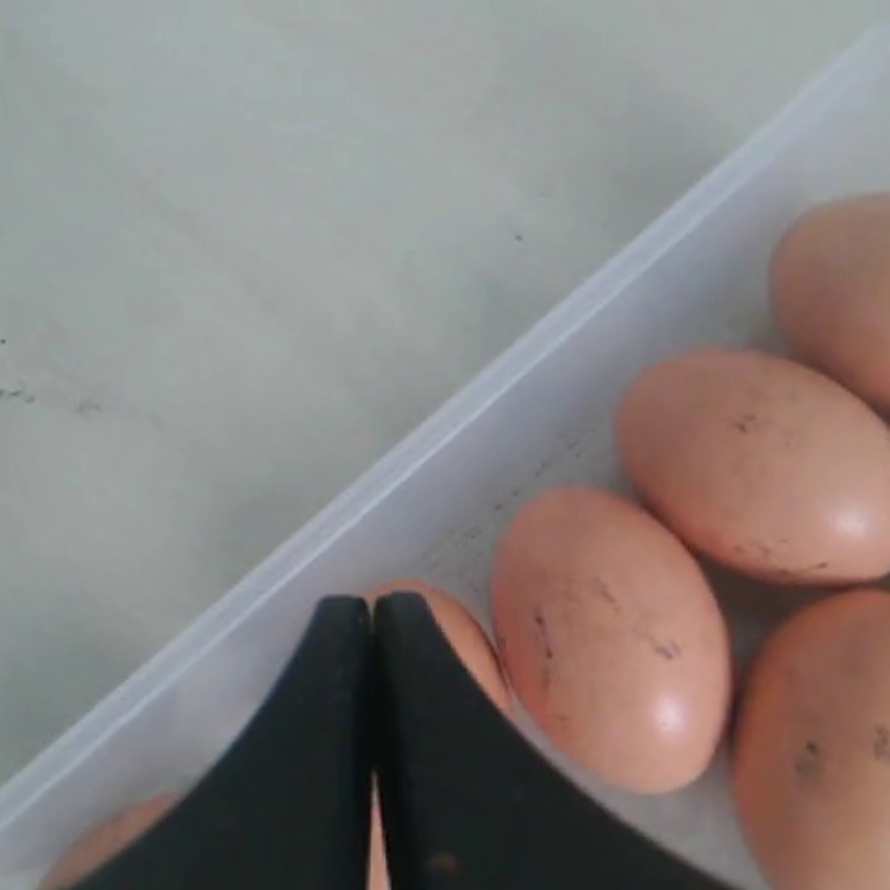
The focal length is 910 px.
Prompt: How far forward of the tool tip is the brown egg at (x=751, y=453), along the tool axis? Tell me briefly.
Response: Still 49 mm.

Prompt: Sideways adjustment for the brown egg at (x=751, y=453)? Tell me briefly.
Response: Around 69 mm right.

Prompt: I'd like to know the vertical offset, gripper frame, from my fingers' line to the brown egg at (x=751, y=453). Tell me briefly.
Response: Nudge it 9 mm up.

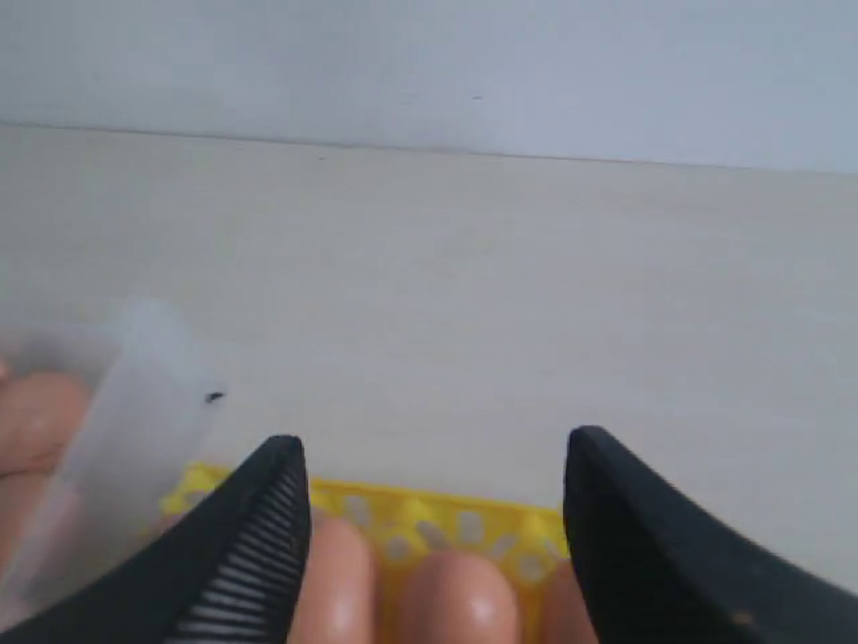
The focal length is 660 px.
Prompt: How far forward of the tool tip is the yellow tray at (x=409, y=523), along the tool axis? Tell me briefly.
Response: Still 116 mm.

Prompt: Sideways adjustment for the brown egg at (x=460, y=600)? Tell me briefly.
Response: Around 9 mm right.

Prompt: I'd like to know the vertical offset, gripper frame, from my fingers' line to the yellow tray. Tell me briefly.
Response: Nudge it 104 mm down.

